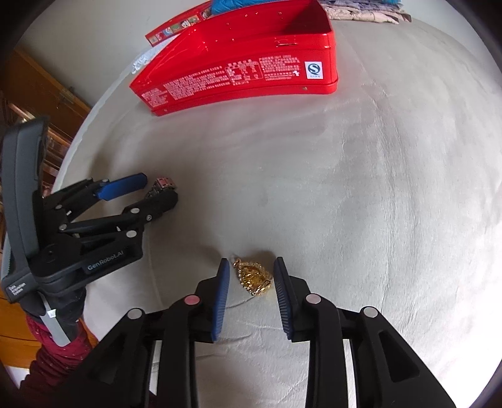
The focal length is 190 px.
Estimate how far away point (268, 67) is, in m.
0.140
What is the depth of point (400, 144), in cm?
11.7
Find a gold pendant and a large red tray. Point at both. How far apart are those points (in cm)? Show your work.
Gold pendant: pixel (255, 278), depth ~ 12.3 cm
Large red tray: pixel (281, 67), depth ~ 13.6 cm
Gap across the image ~ 17.7 cm
Depth gap = 13.6 - 12.3 = 1.3 cm
Straight-line distance = sqrt(gap across the image**2 + depth gap**2) = sqrt(17.7**2 + 1.3**2) = 17.7 cm
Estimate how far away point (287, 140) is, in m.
0.150
